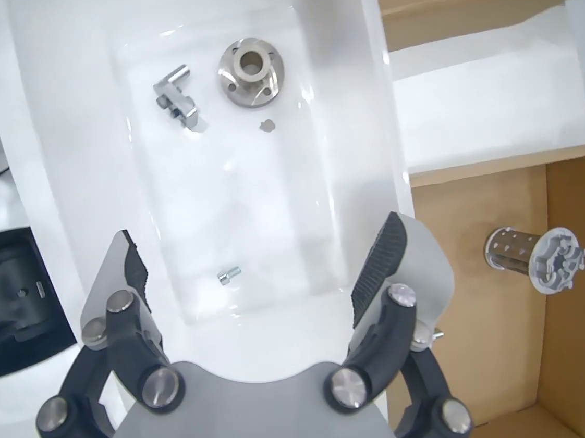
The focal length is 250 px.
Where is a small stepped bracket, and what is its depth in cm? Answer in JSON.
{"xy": [176, 97], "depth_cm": 21.6}
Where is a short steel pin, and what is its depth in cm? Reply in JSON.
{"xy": [229, 274], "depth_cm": 25.0}
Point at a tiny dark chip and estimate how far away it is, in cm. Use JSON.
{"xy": [267, 125], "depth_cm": 23.3}
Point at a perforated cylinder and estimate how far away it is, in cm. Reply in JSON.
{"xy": [534, 259], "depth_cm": 18.8}
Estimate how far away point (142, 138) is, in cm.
23.1
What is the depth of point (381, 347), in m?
0.066
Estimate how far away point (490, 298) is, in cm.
25.7
